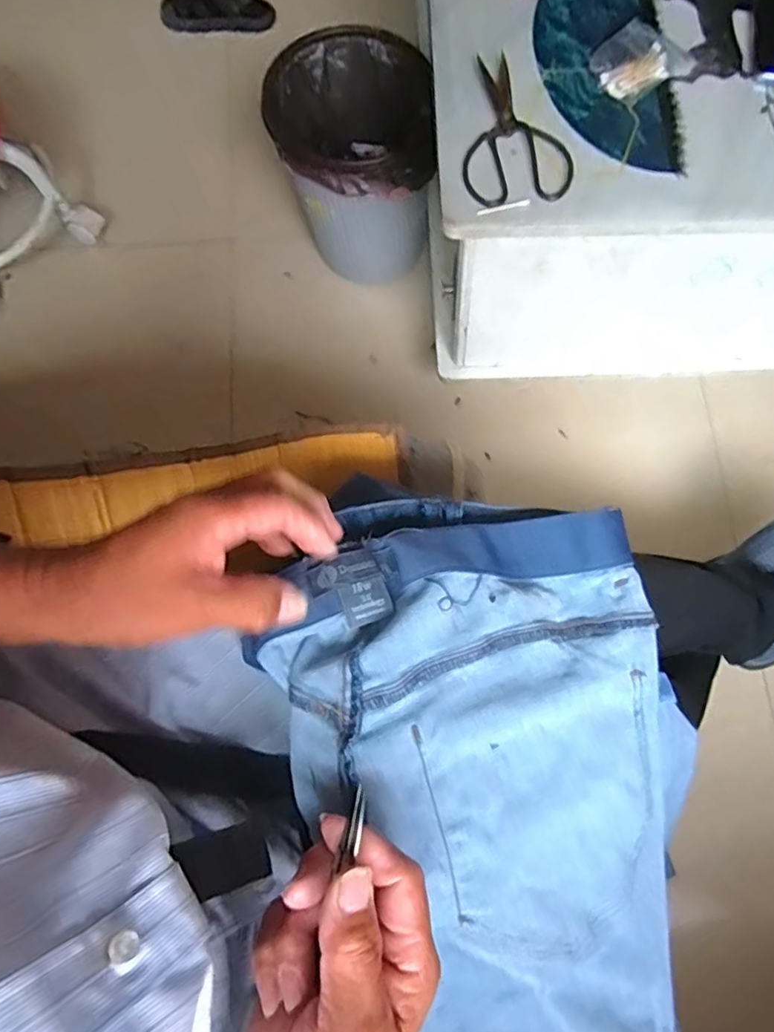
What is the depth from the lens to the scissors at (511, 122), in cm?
63.8
